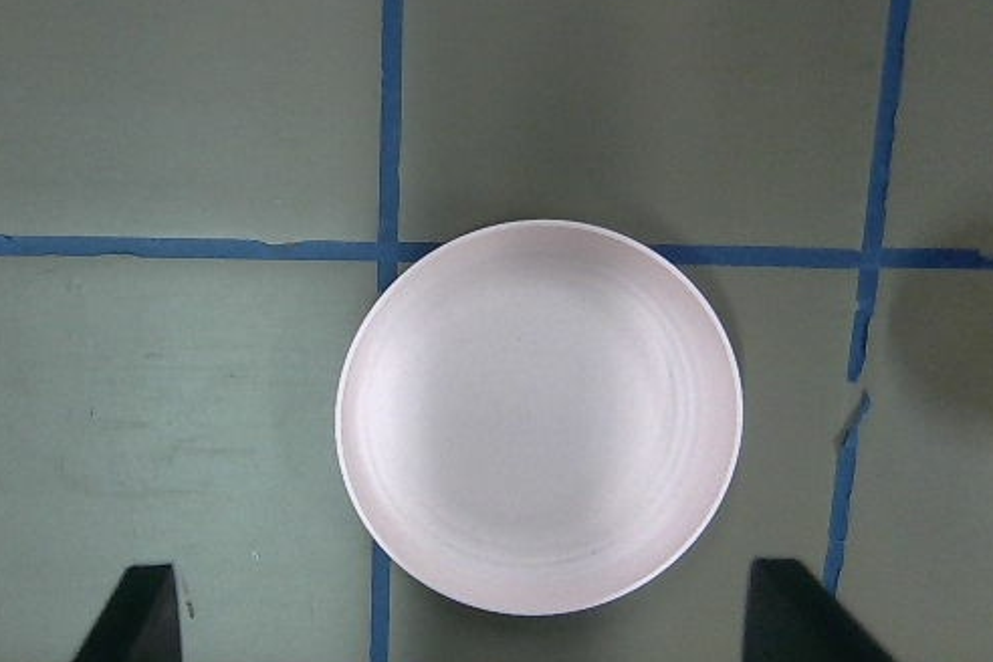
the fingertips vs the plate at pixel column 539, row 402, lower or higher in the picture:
lower
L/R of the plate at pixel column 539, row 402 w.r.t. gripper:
right
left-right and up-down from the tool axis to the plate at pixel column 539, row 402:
right 5.7 cm; down 5.0 cm
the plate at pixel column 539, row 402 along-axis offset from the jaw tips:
31.9 cm
